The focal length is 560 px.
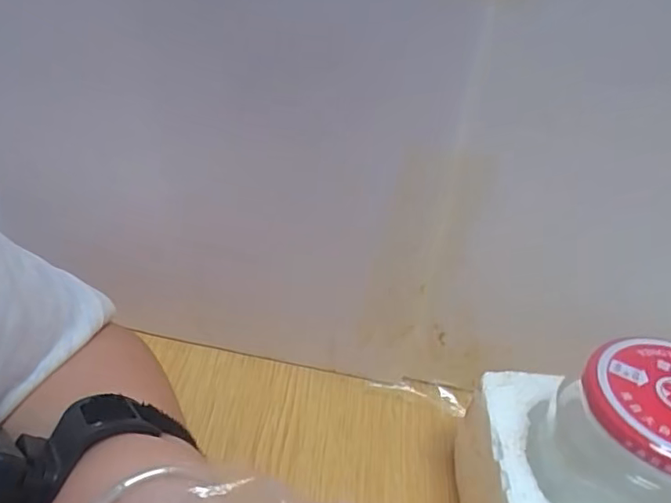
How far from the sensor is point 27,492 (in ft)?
0.611

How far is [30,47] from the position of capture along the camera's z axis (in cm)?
36.5

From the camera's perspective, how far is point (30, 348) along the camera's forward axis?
238 millimetres

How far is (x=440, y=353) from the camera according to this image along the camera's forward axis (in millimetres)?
386

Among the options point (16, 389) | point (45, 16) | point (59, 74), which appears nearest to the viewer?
point (16, 389)

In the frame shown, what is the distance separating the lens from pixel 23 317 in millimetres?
235

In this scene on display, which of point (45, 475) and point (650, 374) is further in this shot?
point (650, 374)

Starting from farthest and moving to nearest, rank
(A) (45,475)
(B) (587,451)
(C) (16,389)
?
(B) (587,451)
(C) (16,389)
(A) (45,475)

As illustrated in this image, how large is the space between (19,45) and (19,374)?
247mm

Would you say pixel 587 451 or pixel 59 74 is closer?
pixel 587 451

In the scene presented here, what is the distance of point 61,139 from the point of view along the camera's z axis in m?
0.428

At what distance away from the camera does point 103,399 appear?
0.226 metres

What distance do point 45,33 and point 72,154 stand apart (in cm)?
11.1

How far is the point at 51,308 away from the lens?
255mm

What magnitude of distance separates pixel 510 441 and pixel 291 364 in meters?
0.172

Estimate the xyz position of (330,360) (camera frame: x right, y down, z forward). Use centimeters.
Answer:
(-0.5, 8.1, 40.6)

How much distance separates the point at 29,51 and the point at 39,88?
0.033m

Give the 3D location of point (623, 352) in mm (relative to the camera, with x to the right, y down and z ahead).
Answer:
(129, 47, 266)

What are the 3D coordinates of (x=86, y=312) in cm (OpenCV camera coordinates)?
(-13.3, 3.3, 28.1)

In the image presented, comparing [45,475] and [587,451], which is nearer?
[45,475]

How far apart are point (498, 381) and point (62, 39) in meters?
0.339

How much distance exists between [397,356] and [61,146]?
0.312 metres

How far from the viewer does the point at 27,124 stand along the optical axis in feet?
1.410
